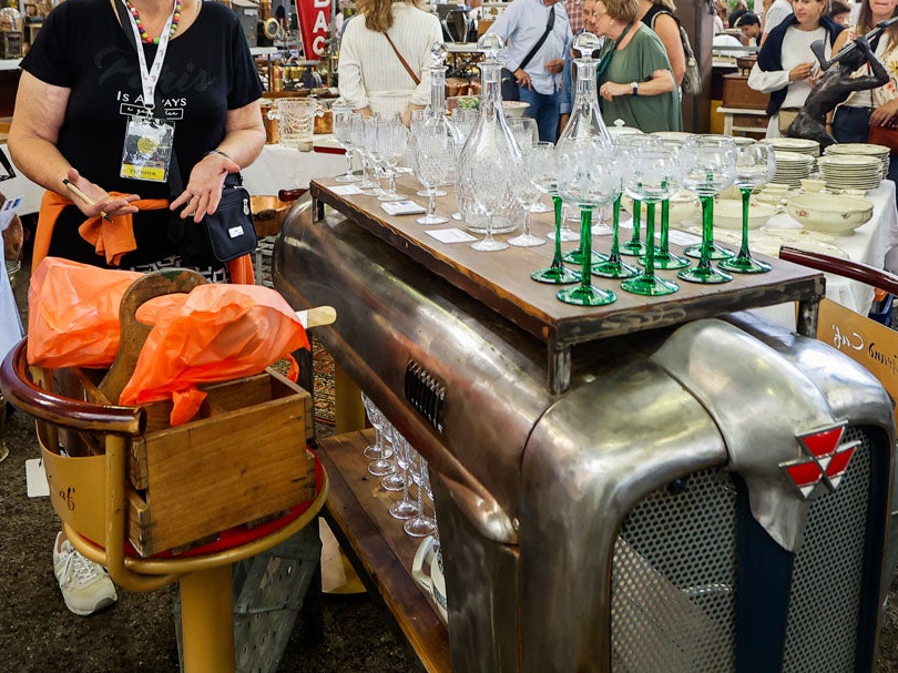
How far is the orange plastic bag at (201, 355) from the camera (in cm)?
128.1
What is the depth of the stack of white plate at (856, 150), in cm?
319.5
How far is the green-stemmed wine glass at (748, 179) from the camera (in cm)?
152.9
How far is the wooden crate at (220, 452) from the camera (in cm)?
128.3
